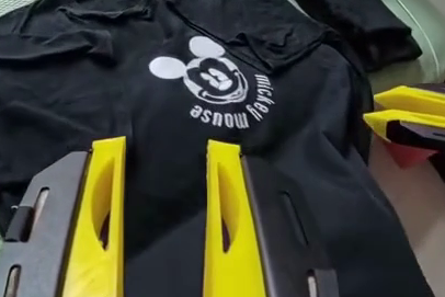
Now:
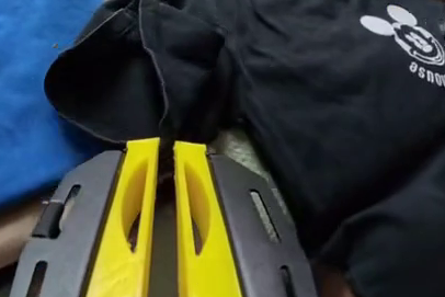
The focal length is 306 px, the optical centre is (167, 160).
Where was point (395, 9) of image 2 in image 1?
[200, 41]
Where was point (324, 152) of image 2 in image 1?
hidden
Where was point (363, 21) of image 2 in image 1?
[152, 65]
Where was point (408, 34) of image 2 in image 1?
[205, 72]
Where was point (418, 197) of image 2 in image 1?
[174, 263]
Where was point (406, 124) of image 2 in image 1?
[172, 180]
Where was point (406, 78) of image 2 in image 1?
[184, 126]
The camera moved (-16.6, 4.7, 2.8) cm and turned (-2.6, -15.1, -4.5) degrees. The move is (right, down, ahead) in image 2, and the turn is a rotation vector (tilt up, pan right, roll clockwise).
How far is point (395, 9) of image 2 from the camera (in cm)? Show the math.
Same point in image 1: (200, 41)
Lens distortion: too large to triangulate
Depth by eye ≈ 33.3 cm
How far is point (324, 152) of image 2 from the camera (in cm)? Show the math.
Same point in image 1: hidden, so can't triangulate
Depth by eye ≈ 25.6 cm
